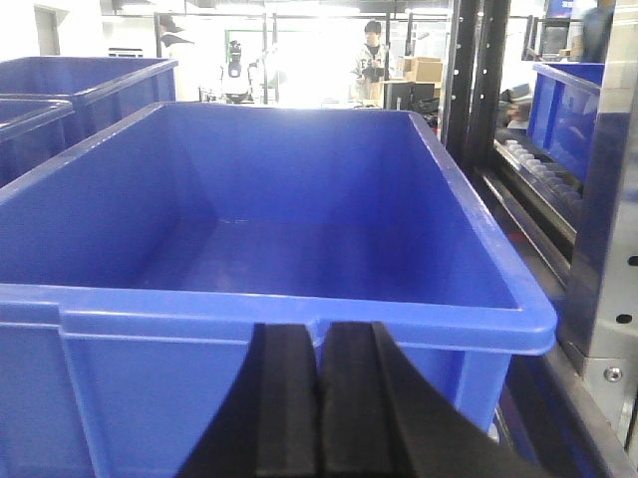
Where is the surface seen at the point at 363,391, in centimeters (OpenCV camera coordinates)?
(0.8, 3.0, 8.7)

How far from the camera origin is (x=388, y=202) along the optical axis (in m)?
0.707

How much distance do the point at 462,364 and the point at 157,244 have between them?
18.35 inches

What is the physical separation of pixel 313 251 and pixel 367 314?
395 millimetres

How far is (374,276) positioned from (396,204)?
0.494 feet

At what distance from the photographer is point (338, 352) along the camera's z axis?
3.84 inches

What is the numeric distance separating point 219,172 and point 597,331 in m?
0.493

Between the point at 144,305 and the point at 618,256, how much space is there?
345 mm

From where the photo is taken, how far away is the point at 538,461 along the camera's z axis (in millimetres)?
415

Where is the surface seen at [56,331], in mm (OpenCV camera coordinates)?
(-134, 56, 255)

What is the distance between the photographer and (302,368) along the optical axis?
92mm

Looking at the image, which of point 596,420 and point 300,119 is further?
point 300,119

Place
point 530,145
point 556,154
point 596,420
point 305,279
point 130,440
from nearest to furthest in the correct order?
point 130,440 → point 596,420 → point 305,279 → point 556,154 → point 530,145

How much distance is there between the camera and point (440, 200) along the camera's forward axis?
0.432 m

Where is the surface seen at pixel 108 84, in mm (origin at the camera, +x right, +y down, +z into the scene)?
(-333, -220, 792)

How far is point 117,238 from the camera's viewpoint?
1.695 feet

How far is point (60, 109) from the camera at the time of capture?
0.640m

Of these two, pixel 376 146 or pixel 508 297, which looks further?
pixel 376 146

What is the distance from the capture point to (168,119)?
2.154 ft

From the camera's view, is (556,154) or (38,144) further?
(556,154)

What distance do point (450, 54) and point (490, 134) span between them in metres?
0.177

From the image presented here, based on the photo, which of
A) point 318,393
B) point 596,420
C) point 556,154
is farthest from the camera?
point 556,154

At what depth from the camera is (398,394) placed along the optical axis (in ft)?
0.276
